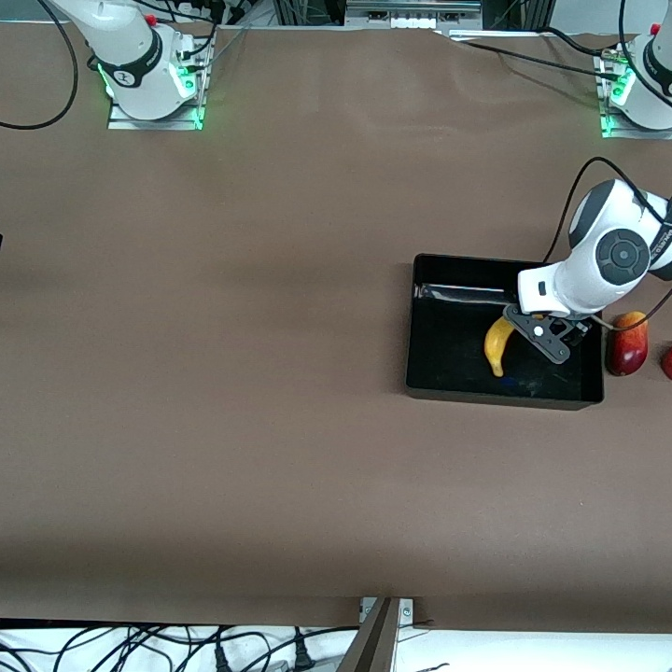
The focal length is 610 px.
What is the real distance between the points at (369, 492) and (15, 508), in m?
0.589
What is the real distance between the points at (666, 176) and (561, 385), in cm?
49.8
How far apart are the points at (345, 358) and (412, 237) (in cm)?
27.6
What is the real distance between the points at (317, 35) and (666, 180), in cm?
79.7
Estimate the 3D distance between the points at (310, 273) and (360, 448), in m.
0.347
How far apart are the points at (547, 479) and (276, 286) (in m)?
0.600
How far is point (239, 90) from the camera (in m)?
1.289
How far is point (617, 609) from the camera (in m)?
0.967
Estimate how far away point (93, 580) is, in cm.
98.3
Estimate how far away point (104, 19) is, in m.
1.044
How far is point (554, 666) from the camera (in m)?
0.946
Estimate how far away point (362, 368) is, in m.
1.096
